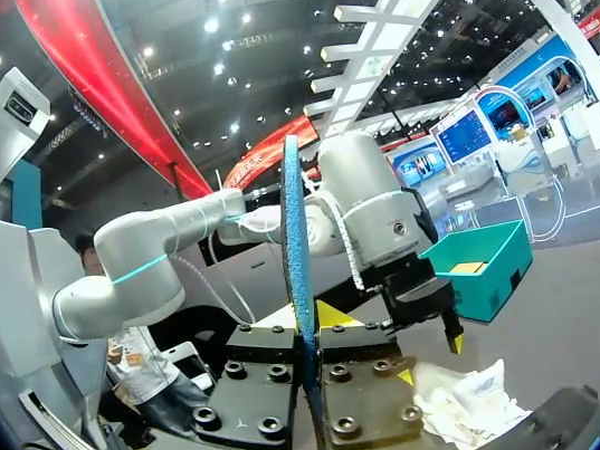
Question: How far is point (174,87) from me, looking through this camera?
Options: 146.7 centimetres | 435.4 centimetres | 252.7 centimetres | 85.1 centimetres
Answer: 435.4 centimetres

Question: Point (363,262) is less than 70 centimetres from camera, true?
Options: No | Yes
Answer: Yes

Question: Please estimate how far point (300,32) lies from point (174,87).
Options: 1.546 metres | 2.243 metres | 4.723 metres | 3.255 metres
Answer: 3.255 metres

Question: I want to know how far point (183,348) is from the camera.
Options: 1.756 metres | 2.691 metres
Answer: 1.756 metres

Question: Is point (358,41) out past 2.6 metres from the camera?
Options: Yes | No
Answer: Yes

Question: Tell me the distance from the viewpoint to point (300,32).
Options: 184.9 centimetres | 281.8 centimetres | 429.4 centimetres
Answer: 429.4 centimetres

